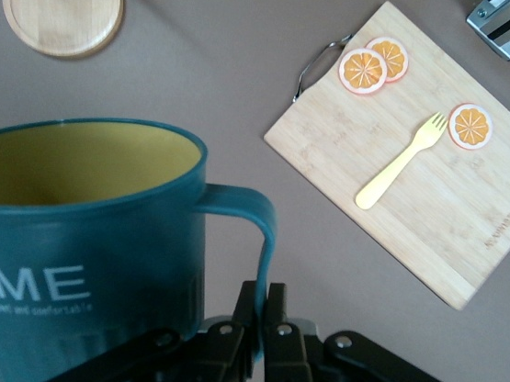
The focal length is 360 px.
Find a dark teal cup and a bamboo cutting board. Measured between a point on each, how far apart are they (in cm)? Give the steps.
Dark teal cup: at (75, 275), depth ~ 11.1 cm
Bamboo cutting board: at (459, 205), depth ~ 44.8 cm
Offset in the image plane ~ 28.6 cm
Depth offset = 44.8 - 11.1 = 33.7 cm
Total distance = sqrt(offset in the image plane**2 + depth offset**2) = sqrt(28.6**2 + 33.7**2) = 44.2 cm
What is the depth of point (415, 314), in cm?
45.8
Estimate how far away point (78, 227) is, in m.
0.105
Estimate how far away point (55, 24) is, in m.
0.427
